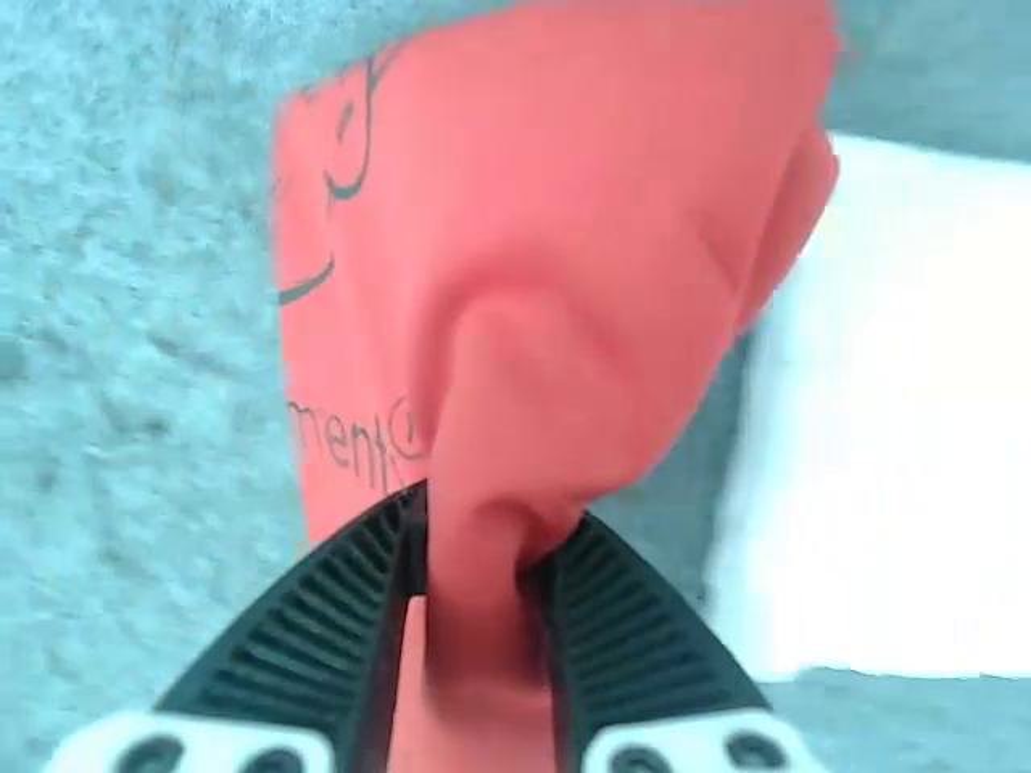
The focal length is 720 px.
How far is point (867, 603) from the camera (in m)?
0.250
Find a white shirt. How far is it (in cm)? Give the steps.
Location: (902, 403)
Opposite edges: (866, 140), (866, 672)
Span in pixels = 672 - 140 = 532 px
True span ≈ 18.0 cm
Distance = focal length · true span / span in pixels = 720 · 18.0 / 532 = 24.4 cm
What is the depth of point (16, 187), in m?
0.228
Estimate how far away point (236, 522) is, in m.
0.253
